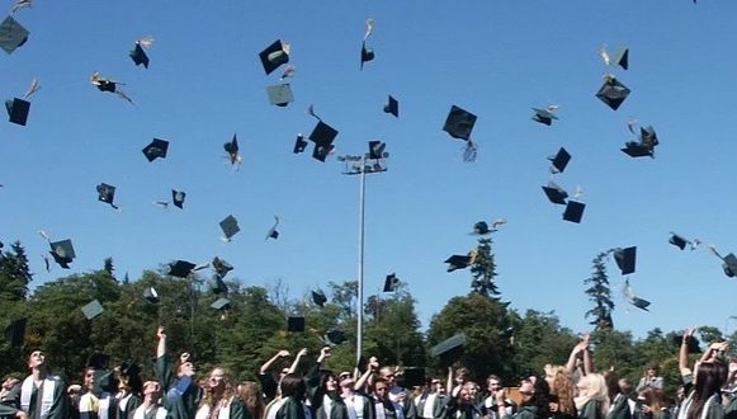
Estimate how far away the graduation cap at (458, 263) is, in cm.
1629.7
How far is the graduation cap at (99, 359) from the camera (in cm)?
1404.7
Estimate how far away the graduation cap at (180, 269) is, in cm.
1590.6
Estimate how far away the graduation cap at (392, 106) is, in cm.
1560.2
